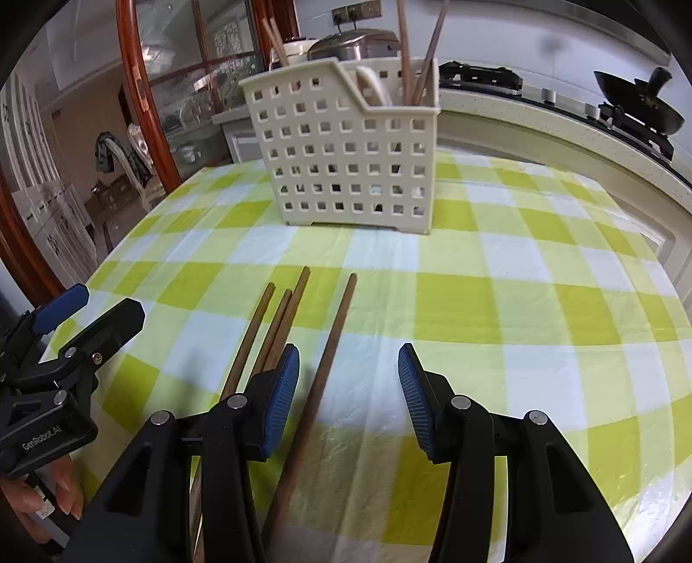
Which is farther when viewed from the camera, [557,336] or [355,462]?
[557,336]

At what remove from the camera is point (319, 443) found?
0.383 feet

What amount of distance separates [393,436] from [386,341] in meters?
0.057

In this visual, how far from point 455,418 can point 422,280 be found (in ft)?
0.404

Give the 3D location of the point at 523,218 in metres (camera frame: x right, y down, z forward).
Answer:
(0.181, -0.070, 0.224)

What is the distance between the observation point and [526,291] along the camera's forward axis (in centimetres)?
16.4

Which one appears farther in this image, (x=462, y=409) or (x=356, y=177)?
(x=356, y=177)

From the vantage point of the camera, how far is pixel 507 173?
0.984 ft

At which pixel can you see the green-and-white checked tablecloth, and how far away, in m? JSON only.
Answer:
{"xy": [519, 303], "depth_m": 0.158}

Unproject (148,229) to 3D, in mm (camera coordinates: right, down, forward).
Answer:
(-321, -92, 334)

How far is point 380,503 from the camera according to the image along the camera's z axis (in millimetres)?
92

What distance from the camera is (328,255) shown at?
217 millimetres

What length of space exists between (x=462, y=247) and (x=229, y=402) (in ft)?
0.647

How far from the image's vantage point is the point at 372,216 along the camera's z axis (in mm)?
221

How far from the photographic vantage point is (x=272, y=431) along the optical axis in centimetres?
7.3

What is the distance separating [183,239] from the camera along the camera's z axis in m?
0.281

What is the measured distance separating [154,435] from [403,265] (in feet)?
0.605

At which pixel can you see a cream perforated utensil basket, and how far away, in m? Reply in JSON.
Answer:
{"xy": [355, 152], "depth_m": 0.181}

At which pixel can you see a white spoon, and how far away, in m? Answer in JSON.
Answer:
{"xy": [372, 87], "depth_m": 0.181}
